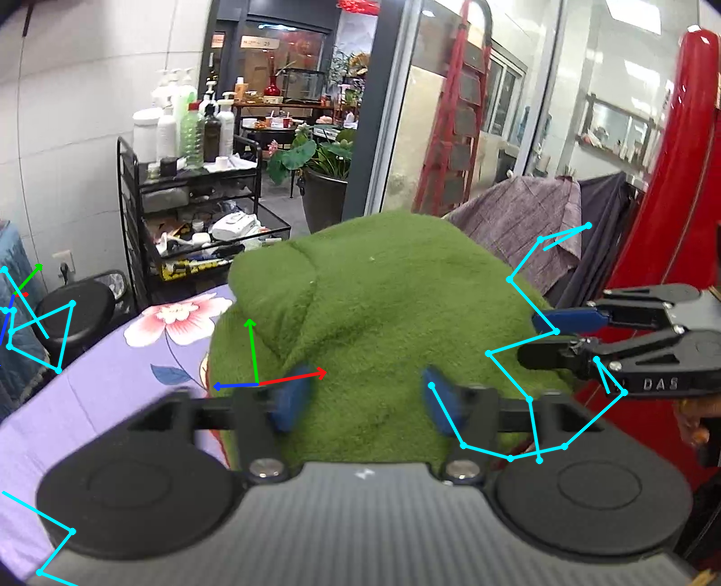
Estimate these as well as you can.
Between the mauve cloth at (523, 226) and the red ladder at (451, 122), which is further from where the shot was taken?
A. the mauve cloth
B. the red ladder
B

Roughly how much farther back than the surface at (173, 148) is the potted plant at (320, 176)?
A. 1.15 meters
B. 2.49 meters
A

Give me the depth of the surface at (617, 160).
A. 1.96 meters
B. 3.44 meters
A

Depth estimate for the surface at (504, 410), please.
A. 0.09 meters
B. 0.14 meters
A

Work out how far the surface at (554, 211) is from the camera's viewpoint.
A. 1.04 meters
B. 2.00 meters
A

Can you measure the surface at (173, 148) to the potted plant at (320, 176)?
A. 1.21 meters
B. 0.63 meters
A

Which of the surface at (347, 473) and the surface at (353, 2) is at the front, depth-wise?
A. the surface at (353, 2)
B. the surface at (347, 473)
B

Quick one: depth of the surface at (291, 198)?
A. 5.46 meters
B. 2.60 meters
B

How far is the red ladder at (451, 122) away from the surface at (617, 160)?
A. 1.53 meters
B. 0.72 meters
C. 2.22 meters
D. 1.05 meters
A

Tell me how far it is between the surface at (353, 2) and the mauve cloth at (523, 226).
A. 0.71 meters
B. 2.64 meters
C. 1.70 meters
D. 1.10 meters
B

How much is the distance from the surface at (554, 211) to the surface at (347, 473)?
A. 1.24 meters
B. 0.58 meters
A

